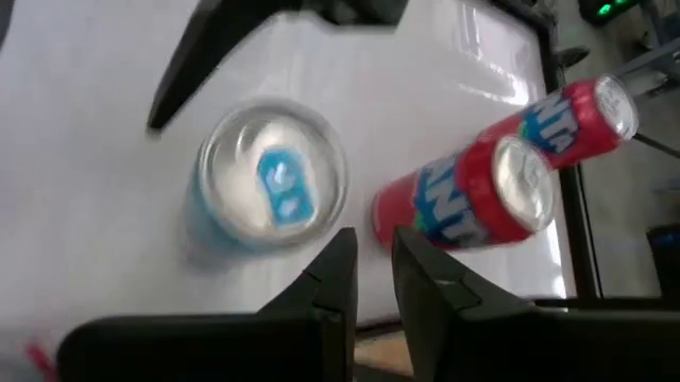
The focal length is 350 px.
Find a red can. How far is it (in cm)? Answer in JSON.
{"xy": [577, 125], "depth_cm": 27.5}
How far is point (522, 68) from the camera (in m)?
0.47
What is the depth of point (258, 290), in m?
0.23
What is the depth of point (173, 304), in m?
0.21
